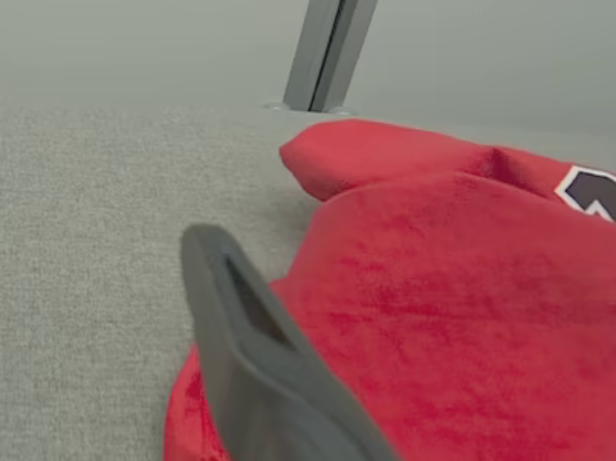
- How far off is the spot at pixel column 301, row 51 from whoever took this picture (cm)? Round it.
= 76
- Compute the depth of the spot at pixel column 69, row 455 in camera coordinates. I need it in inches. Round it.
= 8
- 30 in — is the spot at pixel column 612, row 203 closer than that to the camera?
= Yep.
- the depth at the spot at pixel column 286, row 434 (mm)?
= 75
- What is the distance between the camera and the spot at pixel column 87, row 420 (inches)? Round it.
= 9
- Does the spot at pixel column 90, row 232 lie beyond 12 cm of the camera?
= Yep.
